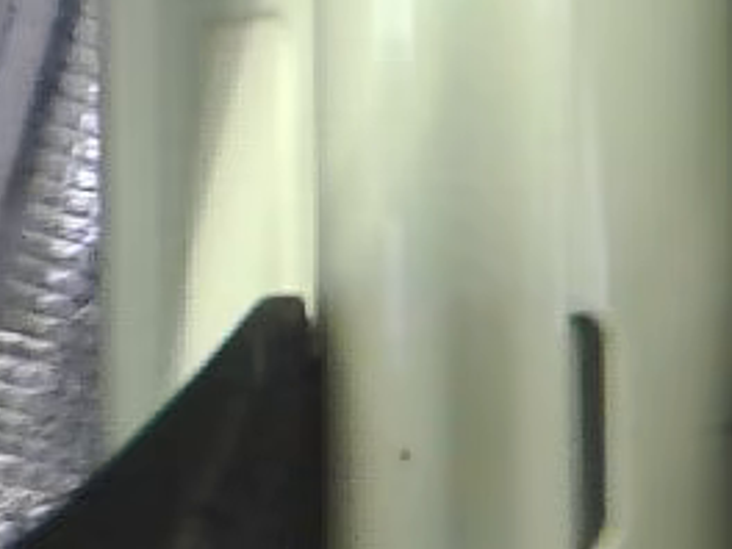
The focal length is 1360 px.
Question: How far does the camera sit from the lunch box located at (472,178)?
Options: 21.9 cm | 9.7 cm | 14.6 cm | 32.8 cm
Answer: 9.7 cm

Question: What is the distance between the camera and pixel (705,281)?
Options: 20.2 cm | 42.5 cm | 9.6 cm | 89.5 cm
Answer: 9.6 cm

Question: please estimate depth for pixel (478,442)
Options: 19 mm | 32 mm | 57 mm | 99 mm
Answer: 99 mm

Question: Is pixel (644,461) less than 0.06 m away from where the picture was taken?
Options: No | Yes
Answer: No

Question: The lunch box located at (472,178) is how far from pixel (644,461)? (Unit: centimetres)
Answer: 2.3 cm

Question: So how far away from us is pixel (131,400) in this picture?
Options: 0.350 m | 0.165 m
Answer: 0.165 m

